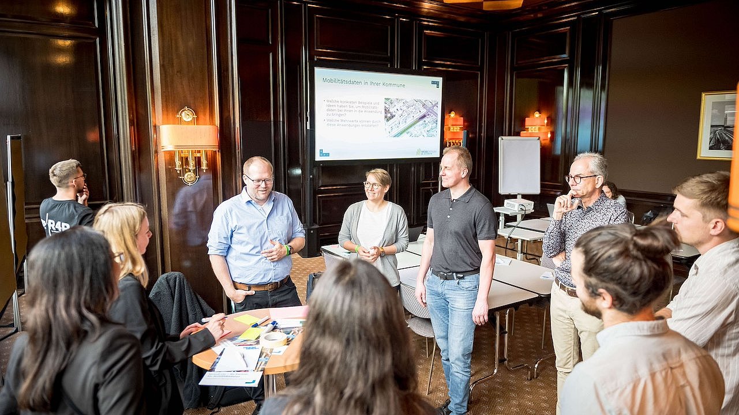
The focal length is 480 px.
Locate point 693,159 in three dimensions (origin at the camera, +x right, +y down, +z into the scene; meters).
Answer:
(4.60, -0.68, 6.82)

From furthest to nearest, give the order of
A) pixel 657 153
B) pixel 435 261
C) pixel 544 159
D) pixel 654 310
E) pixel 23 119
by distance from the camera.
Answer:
1. pixel 544 159
2. pixel 657 153
3. pixel 23 119
4. pixel 435 261
5. pixel 654 310

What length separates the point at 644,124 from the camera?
24.0ft

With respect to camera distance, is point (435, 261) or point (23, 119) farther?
point (23, 119)

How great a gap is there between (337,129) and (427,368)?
443cm

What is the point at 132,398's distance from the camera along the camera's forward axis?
133 centimetres

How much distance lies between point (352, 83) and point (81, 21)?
140 inches

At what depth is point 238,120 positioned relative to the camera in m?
4.03

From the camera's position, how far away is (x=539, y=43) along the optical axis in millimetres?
8453

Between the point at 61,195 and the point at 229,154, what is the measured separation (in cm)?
149

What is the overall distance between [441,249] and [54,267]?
83.1 inches

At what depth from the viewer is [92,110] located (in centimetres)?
575

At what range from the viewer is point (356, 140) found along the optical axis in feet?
24.8

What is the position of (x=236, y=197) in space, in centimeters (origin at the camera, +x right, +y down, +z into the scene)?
(-87, -6, 315)

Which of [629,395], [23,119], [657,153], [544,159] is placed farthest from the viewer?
[544,159]

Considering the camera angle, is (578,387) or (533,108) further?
(533,108)

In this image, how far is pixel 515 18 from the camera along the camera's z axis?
8570mm

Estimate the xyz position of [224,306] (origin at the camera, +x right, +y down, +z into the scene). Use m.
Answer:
(-1.25, 0.86, 4.13)

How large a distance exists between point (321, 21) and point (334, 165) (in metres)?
2.17

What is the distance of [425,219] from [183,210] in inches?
203

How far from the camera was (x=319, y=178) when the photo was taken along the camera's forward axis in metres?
7.51

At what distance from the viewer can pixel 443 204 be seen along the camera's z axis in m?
2.99

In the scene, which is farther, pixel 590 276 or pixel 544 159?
pixel 544 159
